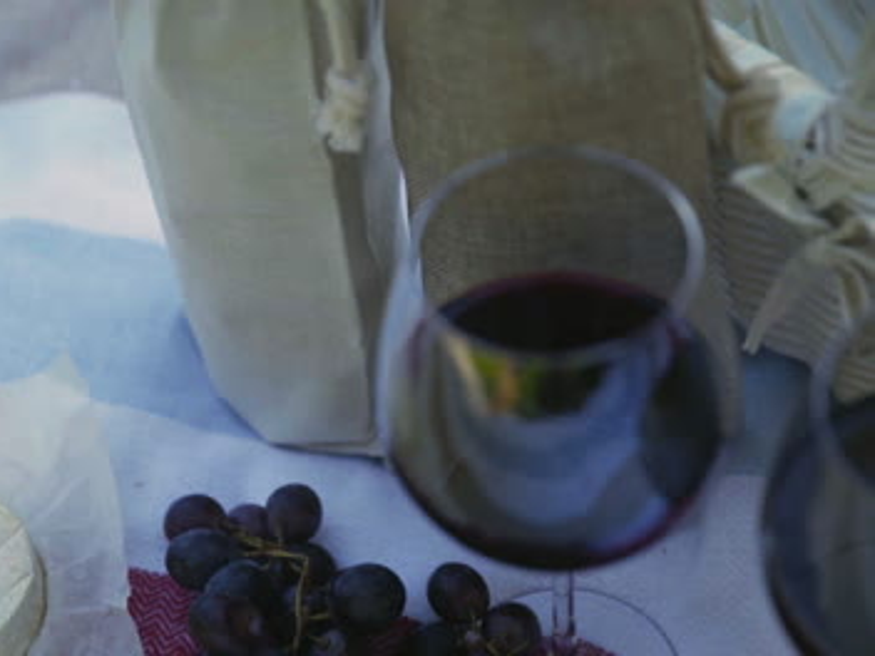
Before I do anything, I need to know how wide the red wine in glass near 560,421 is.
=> 0.094 m.
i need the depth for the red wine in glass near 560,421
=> 0.630 m.
